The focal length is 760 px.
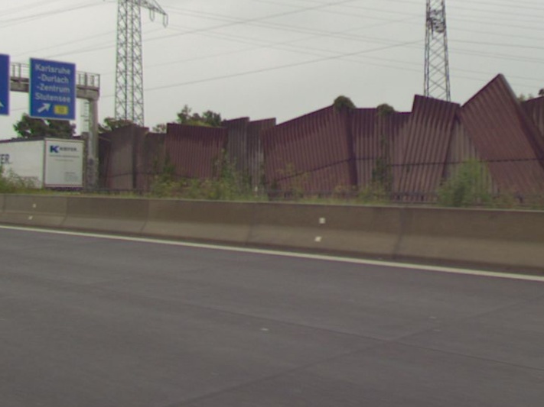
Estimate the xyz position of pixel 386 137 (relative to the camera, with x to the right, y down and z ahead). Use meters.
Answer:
(5.92, -3.35, 38.92)

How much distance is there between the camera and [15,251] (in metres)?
14.6

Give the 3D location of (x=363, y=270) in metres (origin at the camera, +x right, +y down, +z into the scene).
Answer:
(1.31, 0.93, 10.80)

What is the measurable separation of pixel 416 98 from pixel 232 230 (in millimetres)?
24303

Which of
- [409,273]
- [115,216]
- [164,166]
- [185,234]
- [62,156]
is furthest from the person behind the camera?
[164,166]

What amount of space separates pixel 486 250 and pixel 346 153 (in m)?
30.1

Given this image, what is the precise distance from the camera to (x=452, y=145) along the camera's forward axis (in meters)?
36.0

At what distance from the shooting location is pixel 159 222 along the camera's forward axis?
16857mm

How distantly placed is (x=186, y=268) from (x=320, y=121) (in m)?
31.3

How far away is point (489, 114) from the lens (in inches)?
1351

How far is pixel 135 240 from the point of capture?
16.4 m

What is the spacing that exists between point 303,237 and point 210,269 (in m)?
2.71

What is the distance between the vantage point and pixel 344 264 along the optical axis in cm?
1175

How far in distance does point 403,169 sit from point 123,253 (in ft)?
84.8

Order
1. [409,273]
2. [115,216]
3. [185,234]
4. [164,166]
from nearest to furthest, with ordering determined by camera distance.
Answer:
[409,273] < [185,234] < [115,216] < [164,166]

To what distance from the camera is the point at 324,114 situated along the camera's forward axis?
4189cm

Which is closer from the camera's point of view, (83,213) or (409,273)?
(409,273)

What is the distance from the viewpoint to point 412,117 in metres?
37.5

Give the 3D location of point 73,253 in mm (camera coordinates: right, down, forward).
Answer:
(-3411, 842, 13769)

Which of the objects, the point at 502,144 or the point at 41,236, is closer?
the point at 41,236

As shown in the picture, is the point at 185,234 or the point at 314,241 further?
the point at 185,234

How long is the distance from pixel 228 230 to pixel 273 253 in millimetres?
2118

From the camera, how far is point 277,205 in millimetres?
14224
